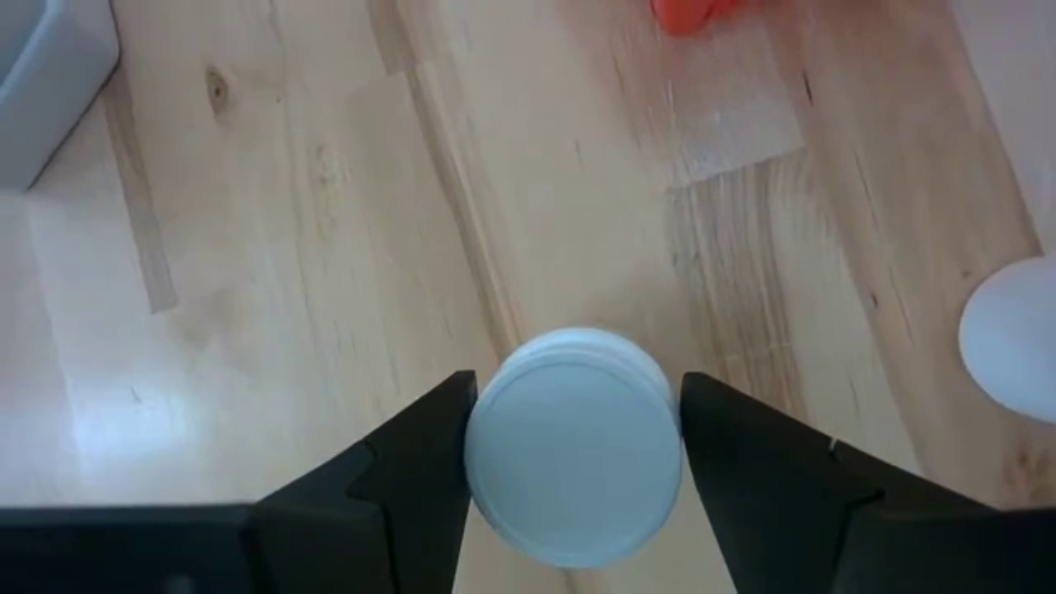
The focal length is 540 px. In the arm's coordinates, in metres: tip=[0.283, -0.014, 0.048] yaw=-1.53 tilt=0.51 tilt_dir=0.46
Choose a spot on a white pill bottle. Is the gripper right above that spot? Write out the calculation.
White pill bottle: at (573, 446)
Spot straight below the gripper: (582, 395)
Error right in the image ~ 0.002 m
Error up in the image ~ -0.006 m
Image right, in the arm's axes = (cos(yaw), sin(yaw)) = (cos(-1.53), sin(-1.53)) = (0.041, -0.999)
Image up, in the arm's axes = (-sin(yaw), cos(yaw)) = (0.999, 0.041)
Move = error right * image right + error up * image up = 0.002 * (0.041, -0.999) + (-0.006) * (0.999, 0.041) = (-0.006, -0.002) m
Goal = tip + move = (0.283, -0.014) + (-0.006, -0.002) = (0.277, -0.016) m
Length of the move = sqrt((-0.006)**2 + (-0.002)**2) = 0.006 m
Lined up (within 0.02 m)? 0.006 < 0.02, so yes
